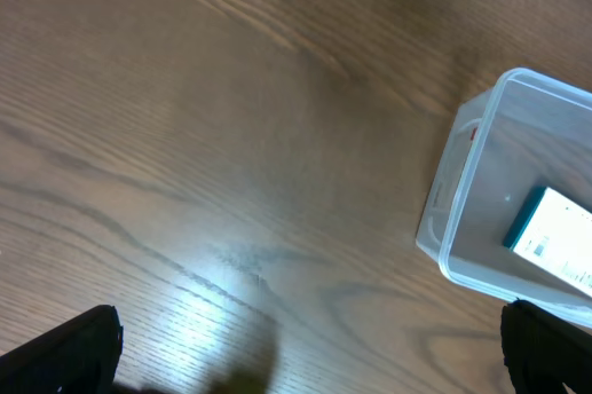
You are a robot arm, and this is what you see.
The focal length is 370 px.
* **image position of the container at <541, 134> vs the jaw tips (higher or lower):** Higher
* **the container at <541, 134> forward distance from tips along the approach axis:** 12.7in
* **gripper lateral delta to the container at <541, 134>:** Right: 9.4in
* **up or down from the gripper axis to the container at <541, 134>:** Down
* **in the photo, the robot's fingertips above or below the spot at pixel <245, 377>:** Above
